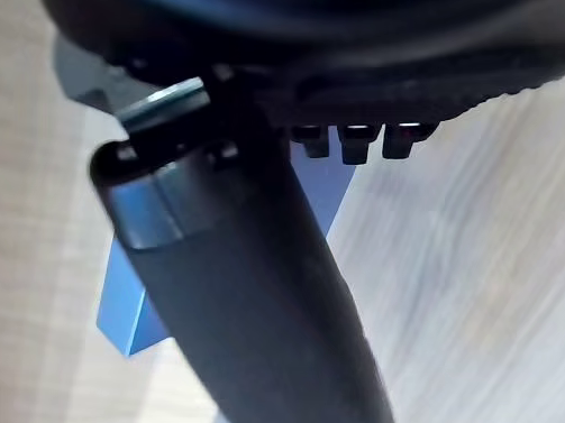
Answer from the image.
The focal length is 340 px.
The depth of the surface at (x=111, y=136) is 34.9 centimetres.
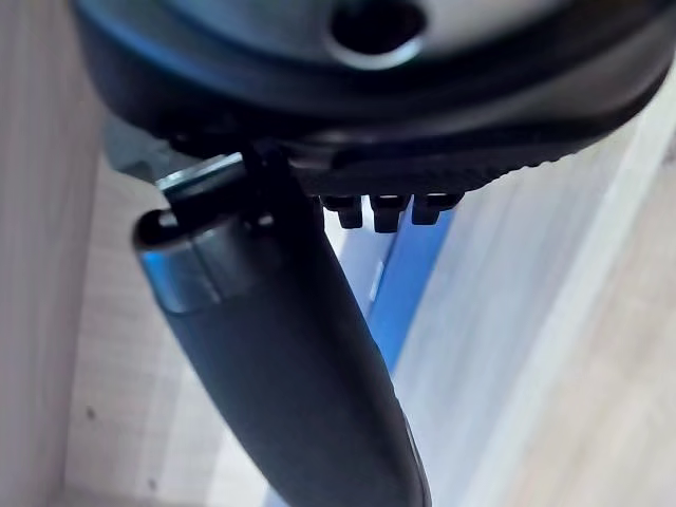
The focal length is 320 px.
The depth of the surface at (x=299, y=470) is 6.9 centimetres.
